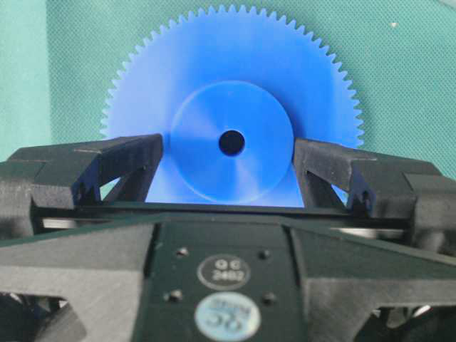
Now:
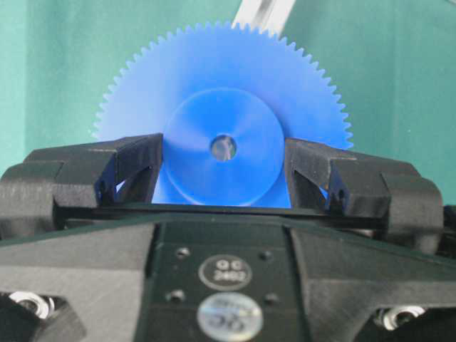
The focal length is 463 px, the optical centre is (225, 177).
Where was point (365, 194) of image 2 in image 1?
moved
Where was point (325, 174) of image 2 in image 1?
moved
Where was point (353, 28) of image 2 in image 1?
out of view
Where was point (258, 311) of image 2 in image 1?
moved
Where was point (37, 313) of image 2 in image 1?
moved
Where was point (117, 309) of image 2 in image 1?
moved
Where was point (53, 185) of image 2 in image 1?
moved
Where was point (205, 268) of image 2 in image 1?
moved
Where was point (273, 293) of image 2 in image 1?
on the gripper
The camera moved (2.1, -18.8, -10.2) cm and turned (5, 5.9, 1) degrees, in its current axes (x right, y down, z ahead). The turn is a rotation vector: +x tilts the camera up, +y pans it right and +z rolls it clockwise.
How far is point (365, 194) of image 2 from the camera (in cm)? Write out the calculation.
In image 1: it moved, so can't triangulate
Depth ≈ 11.7 cm
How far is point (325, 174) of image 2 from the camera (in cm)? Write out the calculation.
In image 1: it moved, so can't triangulate
Depth ≈ 14.0 cm
